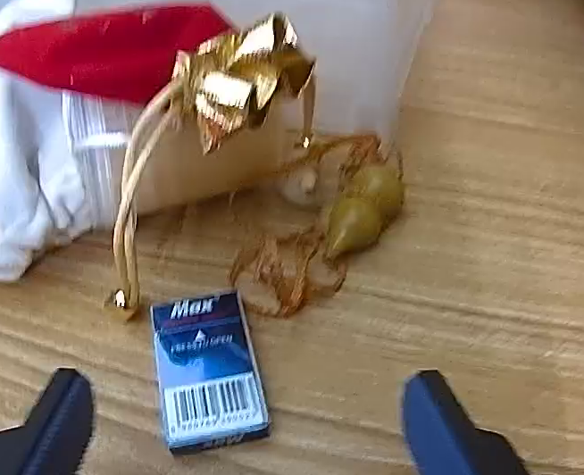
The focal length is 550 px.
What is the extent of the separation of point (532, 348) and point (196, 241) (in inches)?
4.59

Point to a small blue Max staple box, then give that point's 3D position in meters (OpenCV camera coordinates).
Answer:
(210,373), at (-0.022, 0.037, 0.144)

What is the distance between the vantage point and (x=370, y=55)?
19.0 cm

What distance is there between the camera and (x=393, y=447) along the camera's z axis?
13.5cm

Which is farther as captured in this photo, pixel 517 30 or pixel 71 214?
pixel 517 30

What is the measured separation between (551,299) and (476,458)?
0.101 m

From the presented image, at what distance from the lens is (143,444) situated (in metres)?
0.137

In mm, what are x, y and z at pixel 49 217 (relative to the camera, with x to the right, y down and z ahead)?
(-75, -6, 160)

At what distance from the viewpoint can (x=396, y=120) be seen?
0.218 metres

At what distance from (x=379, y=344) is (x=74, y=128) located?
109 millimetres

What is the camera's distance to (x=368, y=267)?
17.8 centimetres

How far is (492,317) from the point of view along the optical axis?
0.162 meters

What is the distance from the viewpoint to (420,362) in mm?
153

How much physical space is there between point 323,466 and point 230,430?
0.084ft

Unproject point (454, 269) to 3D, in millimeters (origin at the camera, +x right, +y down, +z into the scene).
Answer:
(54, 10, 177)

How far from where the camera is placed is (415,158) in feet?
0.711

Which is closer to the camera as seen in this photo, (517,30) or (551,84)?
(551,84)

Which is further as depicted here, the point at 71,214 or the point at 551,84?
the point at 551,84

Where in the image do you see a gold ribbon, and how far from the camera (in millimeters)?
(246,79), 138 millimeters
